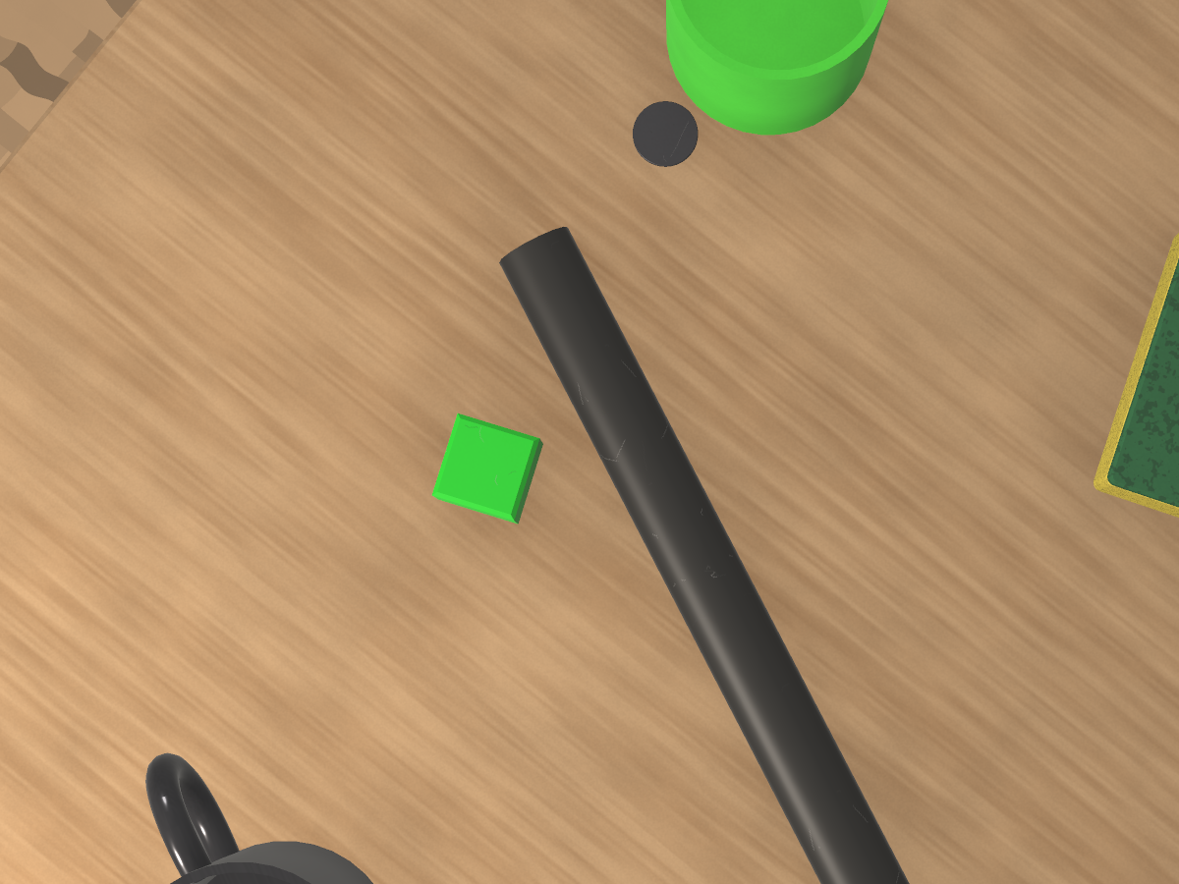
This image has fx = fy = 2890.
(1) how wide the coin is (cm)?
Solution: 2.1
(2) Quick check: width of the block near x=487, y=469 (cm)?
Solution: 2.9
(3) What distance separates the block near x=487, y=469 from the coin near x=665, y=134 (cm)?
Solution: 12.8
